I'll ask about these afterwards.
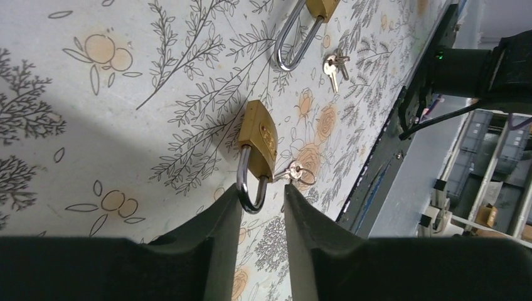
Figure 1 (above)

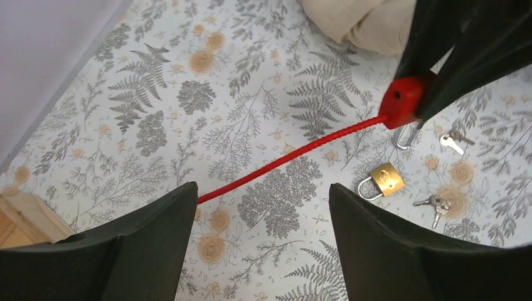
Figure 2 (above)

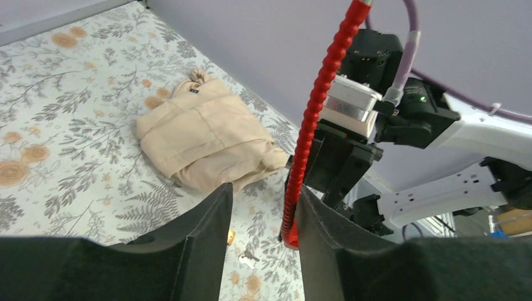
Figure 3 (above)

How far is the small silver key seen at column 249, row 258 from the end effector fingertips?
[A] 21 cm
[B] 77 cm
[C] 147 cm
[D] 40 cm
D
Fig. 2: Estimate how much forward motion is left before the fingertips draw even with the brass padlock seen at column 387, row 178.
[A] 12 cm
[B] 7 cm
A
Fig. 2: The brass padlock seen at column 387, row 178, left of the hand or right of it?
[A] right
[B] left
A
